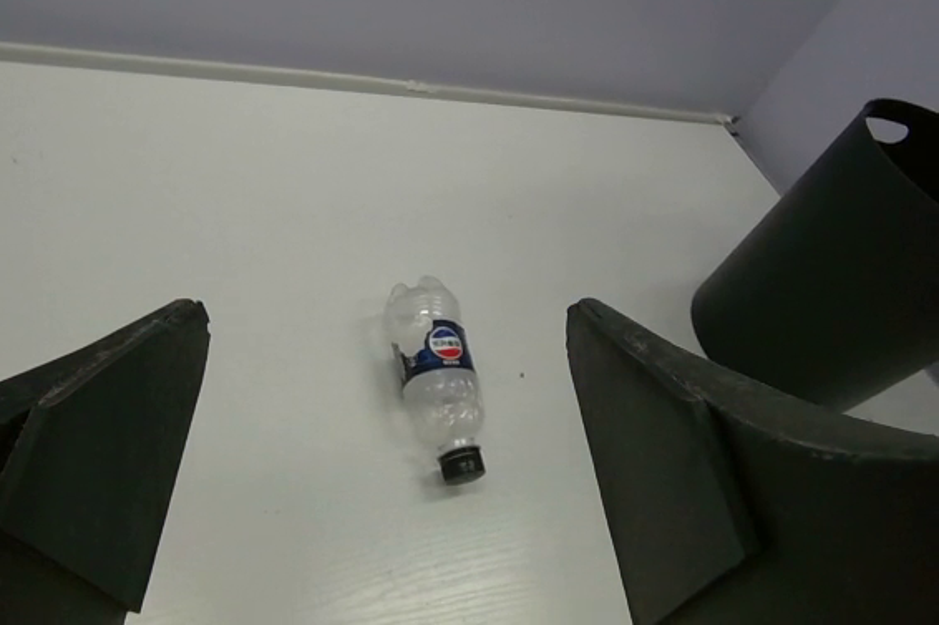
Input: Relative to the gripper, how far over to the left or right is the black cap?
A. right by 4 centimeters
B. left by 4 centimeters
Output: A.
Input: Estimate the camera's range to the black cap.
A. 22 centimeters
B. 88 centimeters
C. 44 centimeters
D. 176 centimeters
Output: C.
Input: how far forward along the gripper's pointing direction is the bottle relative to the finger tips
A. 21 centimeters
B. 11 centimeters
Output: B.
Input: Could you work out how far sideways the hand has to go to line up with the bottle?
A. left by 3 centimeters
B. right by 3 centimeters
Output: B.
